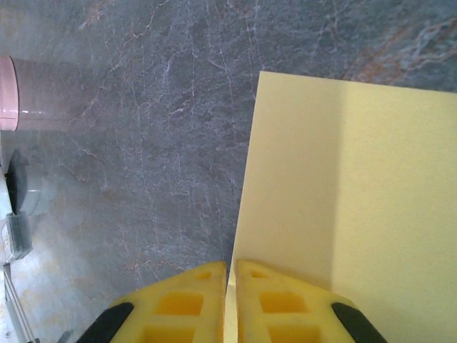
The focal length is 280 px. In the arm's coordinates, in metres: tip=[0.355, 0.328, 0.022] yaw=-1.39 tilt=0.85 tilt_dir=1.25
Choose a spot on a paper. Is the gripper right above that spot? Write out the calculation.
Paper: at (348, 207)
Spot straight below the gripper: (241, 270)
Offset right in the image: about 0.035 m
Offset up in the image: about 0.027 m
Image right, in the arm's axes = (cos(yaw), sin(yaw)) = (cos(-1.39), sin(-1.39)) = (0.180, -0.984)
Image up, in the arm's axes = (-sin(yaw), cos(yaw)) = (0.984, 0.180)
Move = offset right * image right + offset up * image up = 0.035 * (0.180, -0.984) + 0.027 * (0.984, 0.180) = (0.033, -0.030) m
New position = tip + move = (0.355, 0.328) + (0.033, -0.030) = (0.388, 0.298) m
Distance to move = sqrt(0.033^2 + (-0.030)^2) = 0.045 m
Lined up (within 0.02 m)? 0.045 >= 0.02, so no
